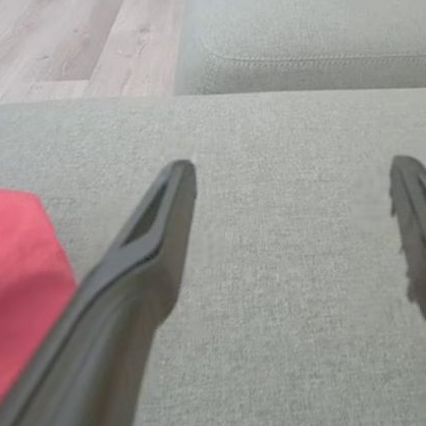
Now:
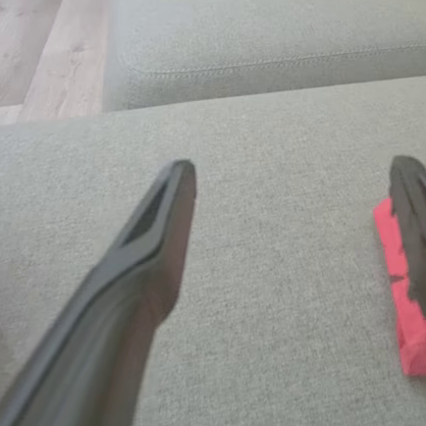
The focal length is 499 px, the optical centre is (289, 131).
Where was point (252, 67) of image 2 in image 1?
[333, 61]
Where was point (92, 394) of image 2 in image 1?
on the gripper
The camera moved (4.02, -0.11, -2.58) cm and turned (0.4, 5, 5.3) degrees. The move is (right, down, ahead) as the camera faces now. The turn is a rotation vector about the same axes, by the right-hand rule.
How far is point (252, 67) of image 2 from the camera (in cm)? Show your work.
Match in image 1: (333, 61)
Lens distortion: small
Without the rotation = (333, 61) rotated by (-0.4, -5, -5.3) degrees = (283, 63)
Shift in x = 283 - 252 = 31 px
Pixels from centre = 283 - 289 = -6 px
Depth = (focal length * move right - pixels from centre * move ahead) / shift = (499 * 4.02 - (-6) * (-2.58)) / 31 = (2005.98 - 15.48) / 31 = 1990.5 / 31 = 64.2 cm
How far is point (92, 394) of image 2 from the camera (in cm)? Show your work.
Match in image 1: it moves with the camera, so can't triangulate
Estimated depth ≈ 5.9 cm
